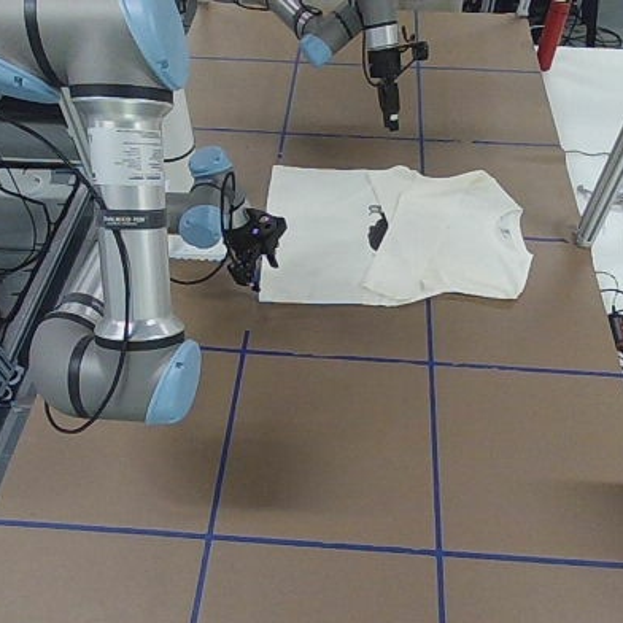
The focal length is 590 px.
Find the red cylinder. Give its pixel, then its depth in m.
(557, 24), 1.990 m
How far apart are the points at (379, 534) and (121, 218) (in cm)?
66.5
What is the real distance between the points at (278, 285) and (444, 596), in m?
0.76
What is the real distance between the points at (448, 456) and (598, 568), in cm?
30.9
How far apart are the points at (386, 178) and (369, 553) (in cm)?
101.2
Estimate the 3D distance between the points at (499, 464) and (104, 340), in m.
0.74
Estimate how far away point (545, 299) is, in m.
1.35
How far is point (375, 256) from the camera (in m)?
1.40
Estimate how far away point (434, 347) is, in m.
1.26
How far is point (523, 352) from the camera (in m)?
1.26
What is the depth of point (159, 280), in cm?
73.9
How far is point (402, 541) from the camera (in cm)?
101.8
